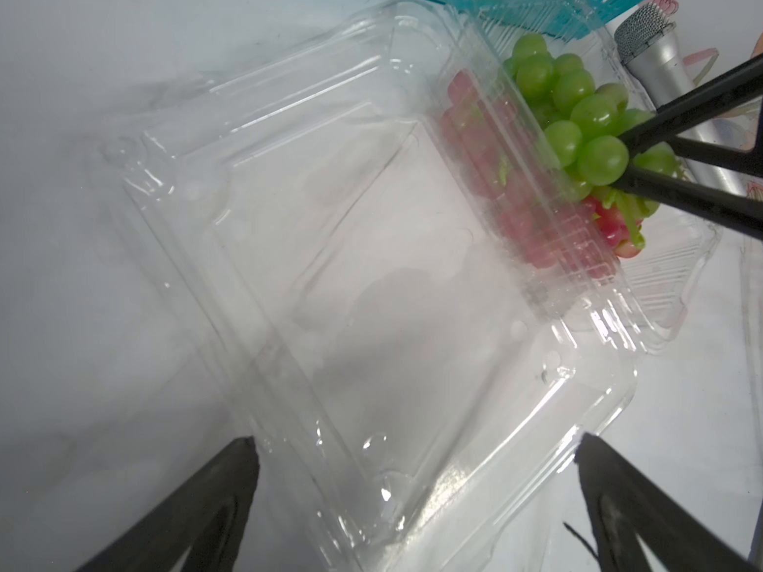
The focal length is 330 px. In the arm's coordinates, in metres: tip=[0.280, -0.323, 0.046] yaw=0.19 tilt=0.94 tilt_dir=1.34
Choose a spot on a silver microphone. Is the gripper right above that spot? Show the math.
Silver microphone: pixel (647, 44)
Where the gripper would land: (372, 444)
Offset right in the image ≈ 0.250 m
Offset up in the image ≈ 0.315 m
Image right, in the arm's axes = (cos(yaw), sin(yaw)) = (cos(0.19), sin(0.19)) = (0.982, 0.189)
Image up, in the arm's axes = (-sin(yaw), cos(yaw)) = (-0.189, 0.982)
Move = offset right × image right + offset up × image up = 0.250 × (0.982, 0.189) + 0.315 × (-0.189, 0.982) = (0.186, 0.357) m
Target = tip + move = (0.280, -0.323) + (0.186, 0.357) = (0.466, 0.034) m
Distance to move = √(0.186² + 0.357²) = 0.403 m
Lined up (within 0.02 m)? 0.403 ≥ 0.02, so no
